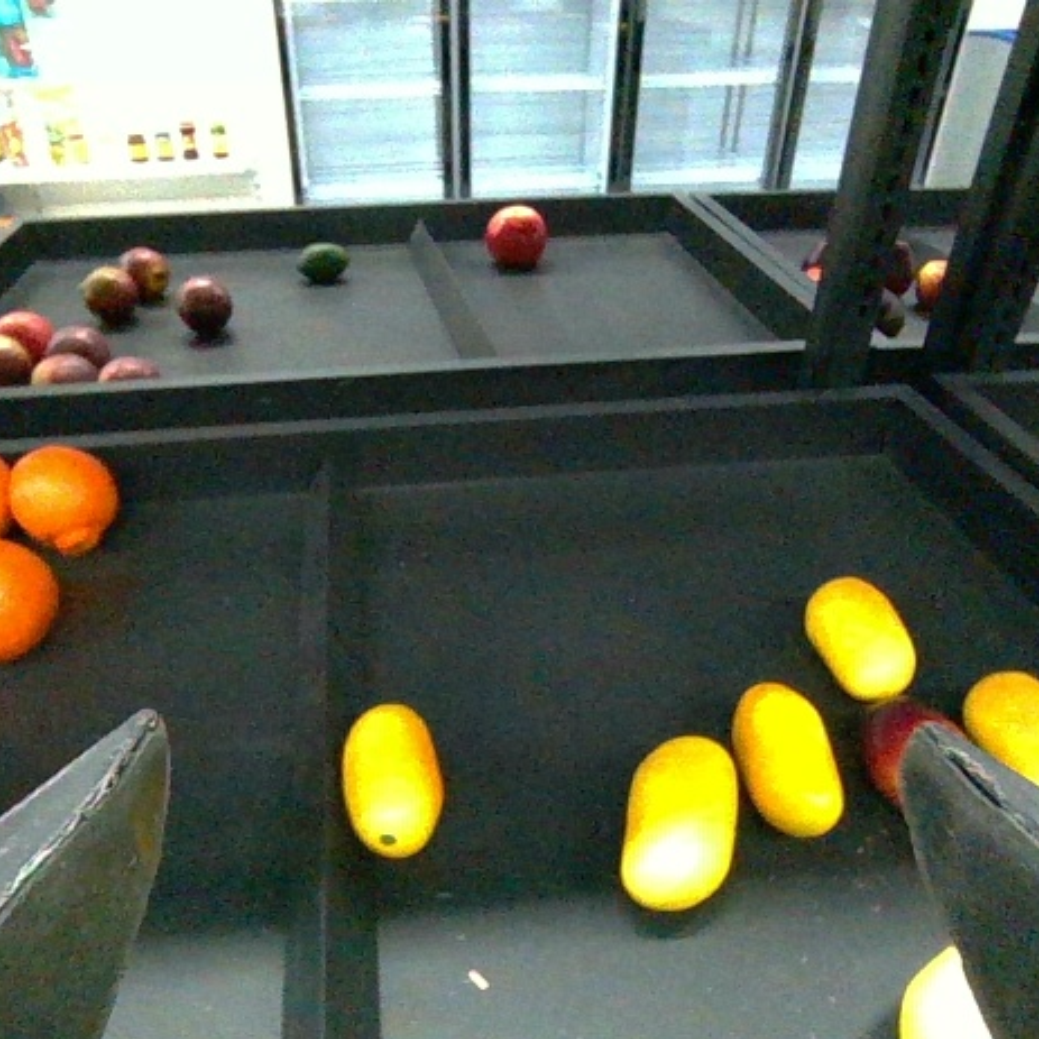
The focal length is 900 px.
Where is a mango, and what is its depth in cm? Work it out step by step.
Location: (393, 775)
Edges: (342, 780), (443, 780)
Apparent span = 443 − 342 = 101 px
Actual span ≈ 6.4 cm
Depth = focal length × actual span ÷ apparent span = 900 × 6.4 ÷ 101 = 57.0 cm
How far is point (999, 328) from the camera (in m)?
0.925
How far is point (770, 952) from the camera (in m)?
0.502
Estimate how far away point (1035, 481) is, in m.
0.799
